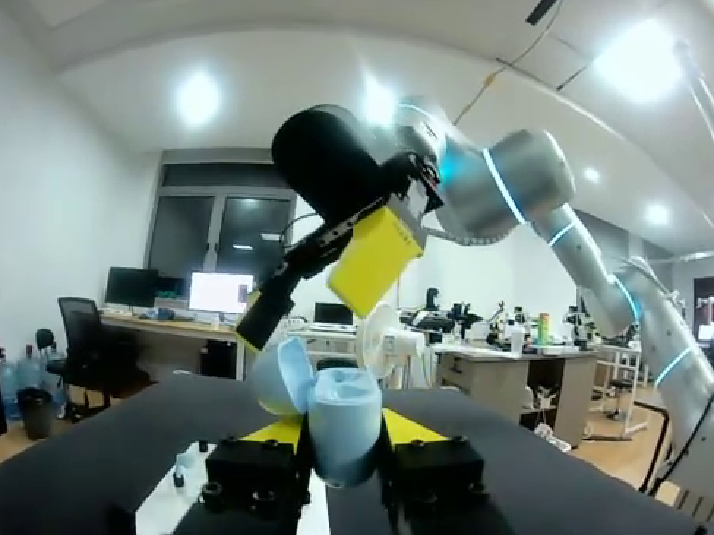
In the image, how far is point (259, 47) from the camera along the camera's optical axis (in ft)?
4.826

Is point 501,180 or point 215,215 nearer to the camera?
point 501,180

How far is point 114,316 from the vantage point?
1.692 meters

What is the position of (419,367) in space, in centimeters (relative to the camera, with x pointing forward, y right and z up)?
(219.8, 47.4, -74.5)

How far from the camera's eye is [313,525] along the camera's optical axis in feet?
0.578

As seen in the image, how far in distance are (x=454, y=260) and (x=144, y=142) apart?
3348 millimetres

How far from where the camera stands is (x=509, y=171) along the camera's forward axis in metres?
0.292

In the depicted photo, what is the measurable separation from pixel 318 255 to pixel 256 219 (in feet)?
9.395

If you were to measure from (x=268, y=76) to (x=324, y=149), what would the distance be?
208.9 centimetres

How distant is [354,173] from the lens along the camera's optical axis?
200mm

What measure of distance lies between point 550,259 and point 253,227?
3.194 metres

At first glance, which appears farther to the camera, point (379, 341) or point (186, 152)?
point (186, 152)

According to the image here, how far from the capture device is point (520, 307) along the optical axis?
2309 mm

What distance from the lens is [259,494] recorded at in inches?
2.41

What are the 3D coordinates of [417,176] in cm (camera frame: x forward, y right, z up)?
(16.1, 3.3, 5.0)

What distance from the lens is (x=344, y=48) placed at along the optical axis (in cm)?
151.0

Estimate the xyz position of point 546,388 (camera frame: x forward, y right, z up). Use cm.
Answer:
(152.4, 117.6, -70.6)

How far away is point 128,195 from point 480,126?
3.370 metres

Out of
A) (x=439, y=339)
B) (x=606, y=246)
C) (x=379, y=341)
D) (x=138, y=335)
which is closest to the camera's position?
(x=379, y=341)

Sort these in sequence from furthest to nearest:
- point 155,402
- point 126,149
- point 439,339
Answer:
point 126,149 > point 439,339 > point 155,402

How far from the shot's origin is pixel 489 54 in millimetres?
1431

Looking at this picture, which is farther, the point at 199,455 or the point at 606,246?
the point at 606,246

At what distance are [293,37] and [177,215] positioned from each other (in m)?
2.208
